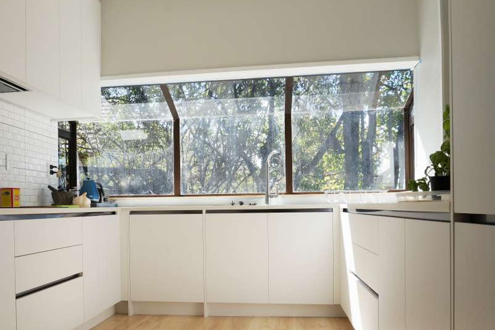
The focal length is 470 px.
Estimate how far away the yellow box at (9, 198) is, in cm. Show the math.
Edge pixels: (0, 197), (20, 197)
True span ≈ 13.7 cm
Span in pixels = 20 - 0 = 20 px
Distance from the camera = focal length · true span / span in pixels = 470 · 13.7 / 20 = 321.9 cm
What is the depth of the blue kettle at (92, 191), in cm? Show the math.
Edge pixels: (81, 182), (105, 198)
True span ≈ 24.7 cm
Span in pixels = √((105 - 81)² + (198 - 182)²) = 29 px
Distance from the camera = focal length · true span / span in pixels = 470 · 24.7 / 29 = 400.3 cm
